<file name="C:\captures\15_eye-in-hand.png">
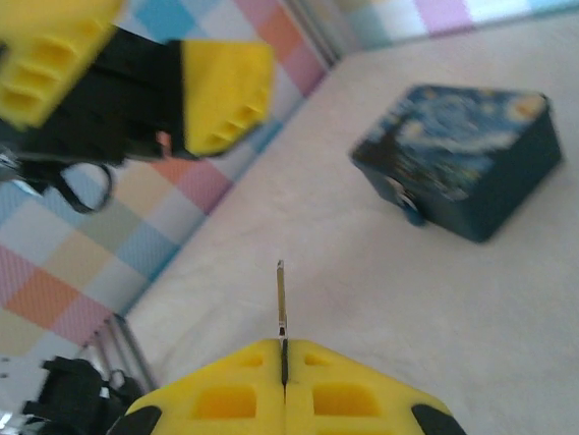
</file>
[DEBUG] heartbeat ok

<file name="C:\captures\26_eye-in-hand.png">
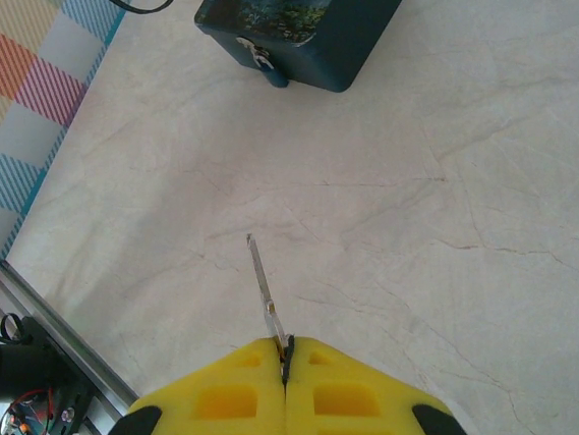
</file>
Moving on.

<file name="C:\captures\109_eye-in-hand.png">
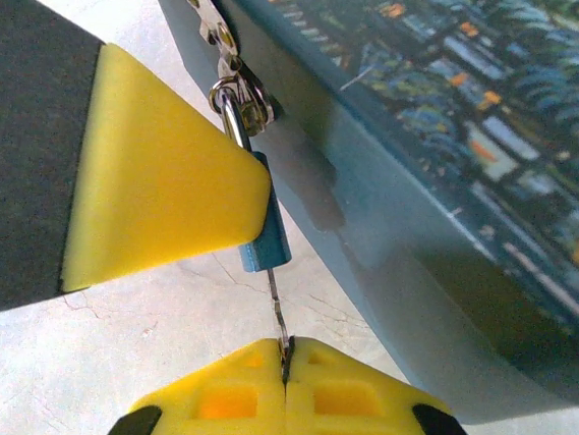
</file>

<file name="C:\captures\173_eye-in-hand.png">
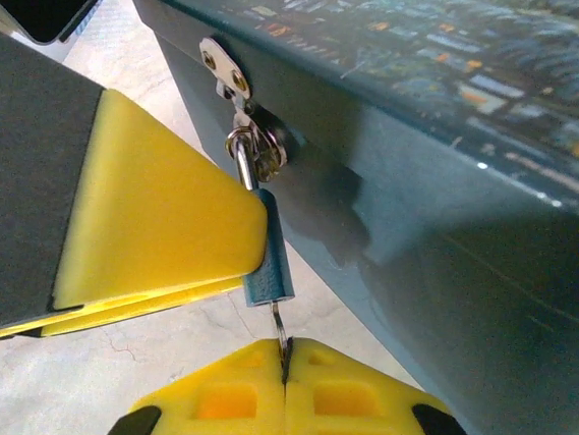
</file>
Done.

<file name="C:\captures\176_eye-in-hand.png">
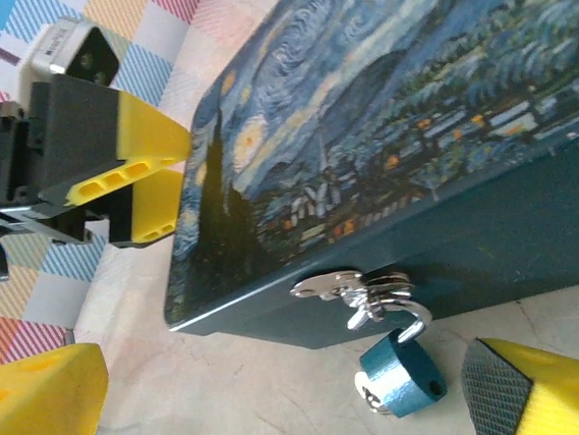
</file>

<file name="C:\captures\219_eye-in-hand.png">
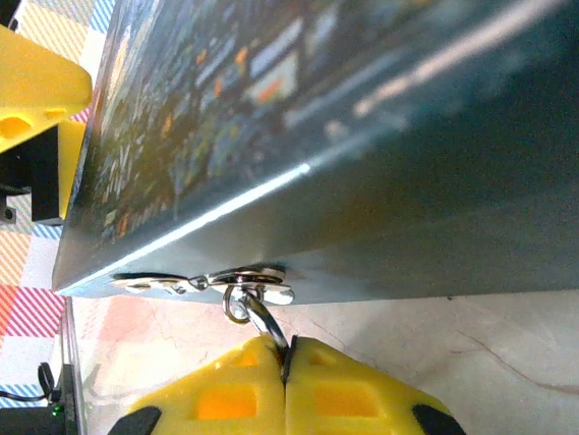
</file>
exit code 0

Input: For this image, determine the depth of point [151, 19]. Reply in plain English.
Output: About 3.9 in from the camera.
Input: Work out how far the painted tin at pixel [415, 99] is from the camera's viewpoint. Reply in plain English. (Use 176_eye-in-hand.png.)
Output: Estimated at 3.5 in.
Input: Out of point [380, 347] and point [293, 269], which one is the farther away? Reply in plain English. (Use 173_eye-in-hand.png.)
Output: I think point [293, 269].
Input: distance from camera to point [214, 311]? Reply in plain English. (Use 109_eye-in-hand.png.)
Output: Point [214, 311] sits about 7.2 in away.
